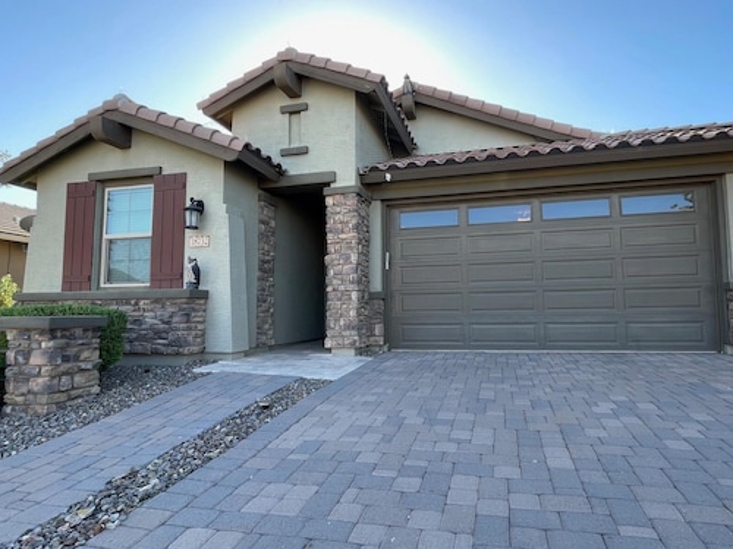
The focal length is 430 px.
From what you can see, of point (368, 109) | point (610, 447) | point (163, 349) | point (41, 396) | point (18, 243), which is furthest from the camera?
point (18, 243)

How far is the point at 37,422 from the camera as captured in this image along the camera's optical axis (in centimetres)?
416

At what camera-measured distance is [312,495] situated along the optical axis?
247 centimetres

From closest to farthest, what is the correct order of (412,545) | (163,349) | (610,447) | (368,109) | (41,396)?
(412,545) → (610,447) → (41,396) → (163,349) → (368,109)

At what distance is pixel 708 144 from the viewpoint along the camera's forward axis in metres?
5.71

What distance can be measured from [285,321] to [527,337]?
4.44 m

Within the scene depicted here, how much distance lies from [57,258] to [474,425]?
23.3 ft

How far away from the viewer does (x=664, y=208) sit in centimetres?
632

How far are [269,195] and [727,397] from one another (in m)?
7.06

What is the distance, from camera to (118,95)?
23.0ft

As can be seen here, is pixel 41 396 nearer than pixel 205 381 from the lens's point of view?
Yes

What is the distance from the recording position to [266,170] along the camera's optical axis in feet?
23.4

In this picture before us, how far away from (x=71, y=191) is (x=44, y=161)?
66cm

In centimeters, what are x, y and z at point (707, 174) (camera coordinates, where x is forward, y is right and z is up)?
(600, 514, 150)

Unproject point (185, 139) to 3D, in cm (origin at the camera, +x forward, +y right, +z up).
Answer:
(649, -260, 196)

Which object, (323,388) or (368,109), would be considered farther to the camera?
(368,109)

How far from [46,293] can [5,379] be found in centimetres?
283

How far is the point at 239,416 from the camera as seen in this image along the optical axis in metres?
4.02

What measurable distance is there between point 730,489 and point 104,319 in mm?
5661

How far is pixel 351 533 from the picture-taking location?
207 cm

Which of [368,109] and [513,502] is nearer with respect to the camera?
[513,502]

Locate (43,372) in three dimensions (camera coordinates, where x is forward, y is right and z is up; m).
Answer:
(4.42, -3.07, -0.94)

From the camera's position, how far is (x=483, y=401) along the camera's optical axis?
161 inches
